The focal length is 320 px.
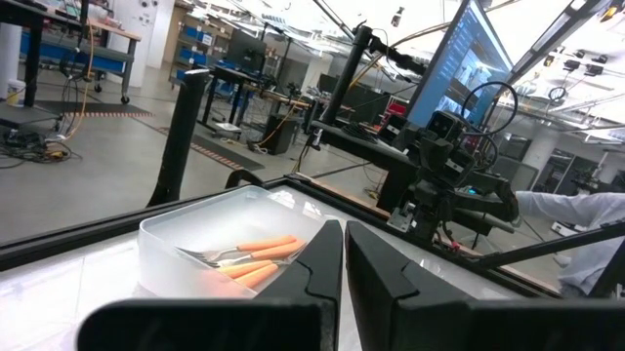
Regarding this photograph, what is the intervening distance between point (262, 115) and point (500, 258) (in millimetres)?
5151

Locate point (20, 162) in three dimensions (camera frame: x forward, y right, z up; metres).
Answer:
(2.171, -2.048, 0.112)

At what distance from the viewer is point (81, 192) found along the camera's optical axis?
2.076 m

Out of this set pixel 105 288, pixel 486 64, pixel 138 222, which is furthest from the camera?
pixel 486 64

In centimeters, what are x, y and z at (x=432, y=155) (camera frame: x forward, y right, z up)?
(56.6, 20.9, 4.1)

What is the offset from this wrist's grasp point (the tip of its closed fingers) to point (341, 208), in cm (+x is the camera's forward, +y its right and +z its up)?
(69.9, 5.6, -5.7)

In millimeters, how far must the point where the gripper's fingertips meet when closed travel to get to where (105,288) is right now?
315

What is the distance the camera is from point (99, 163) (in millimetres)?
2559

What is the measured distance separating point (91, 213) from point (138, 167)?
2.959ft

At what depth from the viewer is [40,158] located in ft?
7.565

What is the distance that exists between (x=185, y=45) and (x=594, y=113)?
6.591 meters

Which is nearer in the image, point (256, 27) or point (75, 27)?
point (75, 27)

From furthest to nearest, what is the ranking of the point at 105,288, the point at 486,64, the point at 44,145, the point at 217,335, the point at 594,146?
1. the point at 594,146
2. the point at 44,145
3. the point at 486,64
4. the point at 105,288
5. the point at 217,335

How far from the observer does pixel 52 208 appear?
1821mm

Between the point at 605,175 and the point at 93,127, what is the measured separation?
6.705 metres

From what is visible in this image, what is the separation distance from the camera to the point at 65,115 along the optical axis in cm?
314.9

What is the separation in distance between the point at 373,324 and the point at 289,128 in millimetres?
4837

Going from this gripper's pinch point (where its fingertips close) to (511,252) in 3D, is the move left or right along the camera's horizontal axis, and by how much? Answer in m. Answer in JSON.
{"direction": "right", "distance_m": 0.404}

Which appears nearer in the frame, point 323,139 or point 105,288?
point 105,288

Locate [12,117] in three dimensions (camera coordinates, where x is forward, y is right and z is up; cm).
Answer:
(247.3, -239.2, 48.2)

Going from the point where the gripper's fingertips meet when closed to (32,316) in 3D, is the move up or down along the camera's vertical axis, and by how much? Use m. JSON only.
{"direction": "down", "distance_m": 0.097}

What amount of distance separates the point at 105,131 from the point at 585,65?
6.166m

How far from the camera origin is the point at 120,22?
4.762 m

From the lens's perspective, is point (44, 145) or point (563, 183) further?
point (563, 183)

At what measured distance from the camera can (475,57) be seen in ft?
3.439

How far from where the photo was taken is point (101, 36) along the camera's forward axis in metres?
4.198

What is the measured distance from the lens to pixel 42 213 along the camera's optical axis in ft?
5.754
